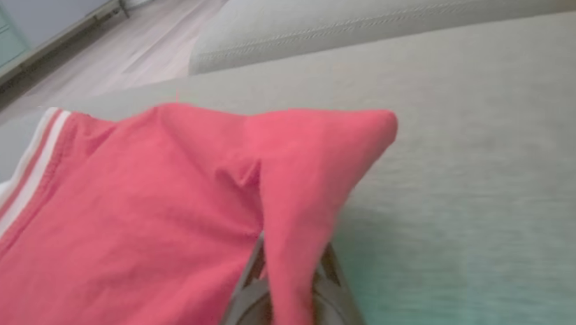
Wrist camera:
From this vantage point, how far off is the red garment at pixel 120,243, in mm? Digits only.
134
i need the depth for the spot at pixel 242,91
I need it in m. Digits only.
0.277
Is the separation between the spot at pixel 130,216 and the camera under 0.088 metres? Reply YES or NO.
NO
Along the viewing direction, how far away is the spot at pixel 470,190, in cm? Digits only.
13.4
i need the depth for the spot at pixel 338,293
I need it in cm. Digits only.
7.2
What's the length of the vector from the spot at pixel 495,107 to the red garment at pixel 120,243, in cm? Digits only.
18.1
